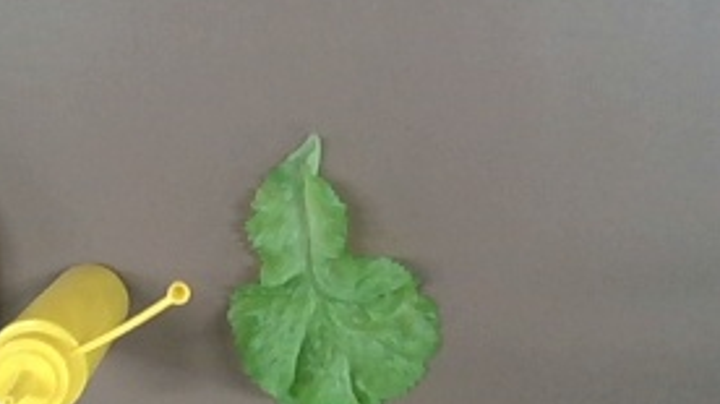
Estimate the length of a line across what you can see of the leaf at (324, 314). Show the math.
Actual size ≈ 14.2 cm
Endpoints: (251, 210), (386, 402)
Size in the image = √((386 - 251)² + (402 - 210)²) = 235 px
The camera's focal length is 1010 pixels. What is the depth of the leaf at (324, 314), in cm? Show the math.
Depth = focal length · actual size / size in the image = 1010 · 14.2 / 235 = 61.0 cm
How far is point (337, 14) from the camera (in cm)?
59.1
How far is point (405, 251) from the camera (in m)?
0.605
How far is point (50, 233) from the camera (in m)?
0.603
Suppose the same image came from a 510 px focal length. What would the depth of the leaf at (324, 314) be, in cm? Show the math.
Depth = focal length · actual size / size in the image = 510 · 14.2 / 235 = 30.8 cm
